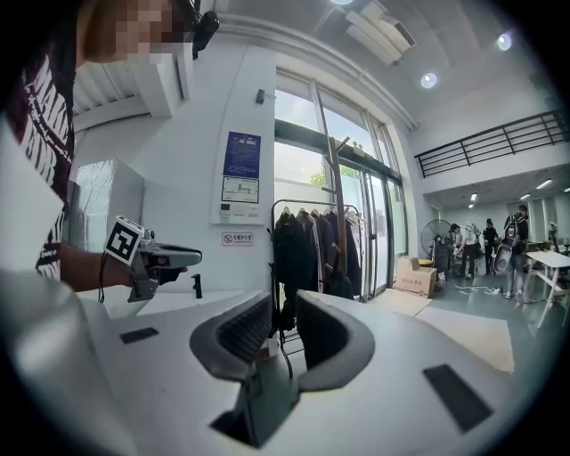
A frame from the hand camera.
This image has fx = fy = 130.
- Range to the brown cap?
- There isn't a brown cap in this view.
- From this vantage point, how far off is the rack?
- 0.58 m
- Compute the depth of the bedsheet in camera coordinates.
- I'd need a view that shows the bedsheet, and this one doesn't.
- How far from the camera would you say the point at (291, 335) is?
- 1.27 m
